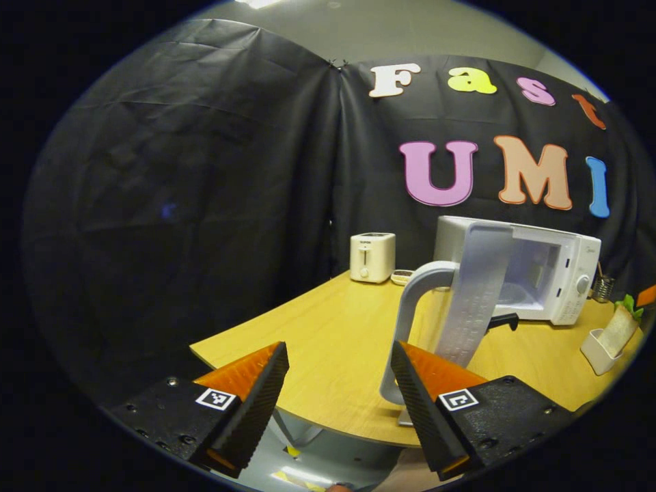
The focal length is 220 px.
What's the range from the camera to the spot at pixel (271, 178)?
62.3 cm

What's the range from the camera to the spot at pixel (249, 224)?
58.4 cm

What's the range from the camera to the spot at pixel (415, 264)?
80.2 cm

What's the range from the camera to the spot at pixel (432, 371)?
9.2 cm

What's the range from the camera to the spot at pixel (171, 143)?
36.7 cm

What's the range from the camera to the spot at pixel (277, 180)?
64.0 cm

